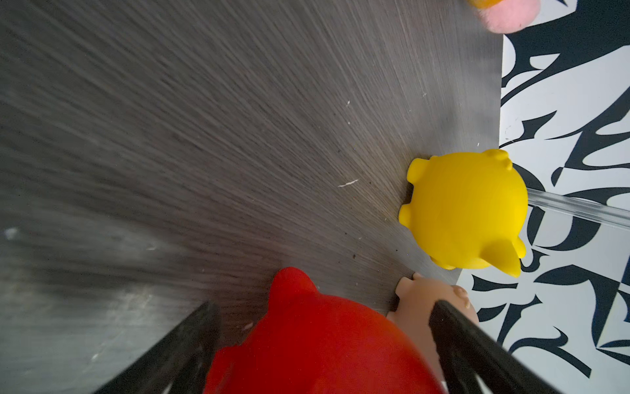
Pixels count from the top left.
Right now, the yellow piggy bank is 16 centimeters from the gripper tips.
